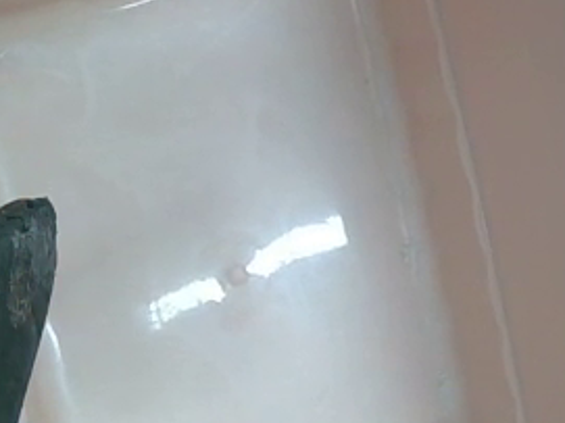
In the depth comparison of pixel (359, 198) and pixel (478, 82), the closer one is pixel (478, 82).
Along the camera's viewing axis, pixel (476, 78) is 32.2 cm out.
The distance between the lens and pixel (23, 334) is 14.1 cm.
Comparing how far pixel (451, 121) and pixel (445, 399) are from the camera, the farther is pixel (445, 399).
